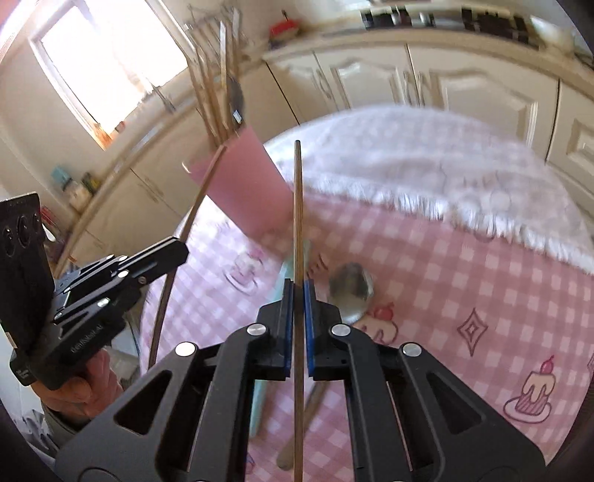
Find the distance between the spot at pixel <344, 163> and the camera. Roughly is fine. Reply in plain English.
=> Relative to the camera, the spot at pixel <344, 163> sits at a depth of 27 cm.
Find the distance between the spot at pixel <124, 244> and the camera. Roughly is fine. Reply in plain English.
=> Relative to the camera, the spot at pixel <124, 244> sits at a depth of 97 cm.
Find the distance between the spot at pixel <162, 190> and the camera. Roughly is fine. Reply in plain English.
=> Relative to the camera, the spot at pixel <162, 190> sits at a depth of 99 cm.
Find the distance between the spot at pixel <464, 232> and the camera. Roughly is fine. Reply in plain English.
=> Relative to the camera, the spot at pixel <464, 232> sits at a depth of 16 cm.
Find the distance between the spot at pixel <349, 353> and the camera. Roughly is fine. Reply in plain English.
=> Relative to the camera, the spot at pixel <349, 353> sits at a depth of 7 cm.
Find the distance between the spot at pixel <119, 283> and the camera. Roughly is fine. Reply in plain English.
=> Relative to the camera, the spot at pixel <119, 283> sits at a depth of 10 cm.
